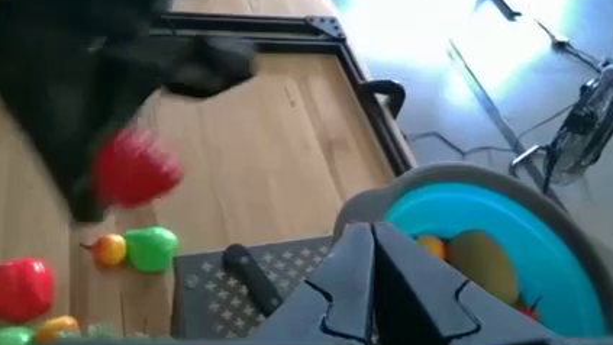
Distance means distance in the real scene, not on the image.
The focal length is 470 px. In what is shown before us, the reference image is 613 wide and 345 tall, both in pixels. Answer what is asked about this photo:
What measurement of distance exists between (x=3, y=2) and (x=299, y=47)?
62.4 cm

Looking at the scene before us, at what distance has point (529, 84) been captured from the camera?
255.1cm

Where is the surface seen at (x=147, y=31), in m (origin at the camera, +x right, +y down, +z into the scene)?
(-0.072, -0.064, 0.214)

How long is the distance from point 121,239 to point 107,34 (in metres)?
0.33

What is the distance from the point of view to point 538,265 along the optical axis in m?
0.38

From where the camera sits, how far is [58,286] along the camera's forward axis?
463 mm

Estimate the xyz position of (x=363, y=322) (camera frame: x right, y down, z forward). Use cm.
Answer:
(0.8, 2.0, 6.2)

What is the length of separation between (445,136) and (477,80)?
56.8cm

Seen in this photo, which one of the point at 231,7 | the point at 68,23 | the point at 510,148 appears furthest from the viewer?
the point at 510,148

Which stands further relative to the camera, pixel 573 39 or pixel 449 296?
pixel 573 39

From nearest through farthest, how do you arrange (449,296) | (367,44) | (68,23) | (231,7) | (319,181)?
1. (449,296)
2. (68,23)
3. (319,181)
4. (231,7)
5. (367,44)

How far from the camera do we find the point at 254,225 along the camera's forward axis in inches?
21.88

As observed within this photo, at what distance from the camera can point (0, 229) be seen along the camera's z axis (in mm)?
484

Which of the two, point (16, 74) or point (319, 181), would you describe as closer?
point (16, 74)

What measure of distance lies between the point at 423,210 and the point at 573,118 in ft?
5.37

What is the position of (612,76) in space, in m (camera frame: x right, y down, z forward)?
(1.164, -0.366, 1.698)

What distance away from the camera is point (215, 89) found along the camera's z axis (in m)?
0.29

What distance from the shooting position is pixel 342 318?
63mm

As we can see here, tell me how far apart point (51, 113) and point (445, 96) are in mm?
2272

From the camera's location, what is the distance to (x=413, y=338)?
0.07 metres

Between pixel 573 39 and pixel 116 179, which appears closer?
pixel 116 179

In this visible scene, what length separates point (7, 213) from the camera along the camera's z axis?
495 millimetres

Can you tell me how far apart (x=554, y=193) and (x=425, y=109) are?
2.232 feet
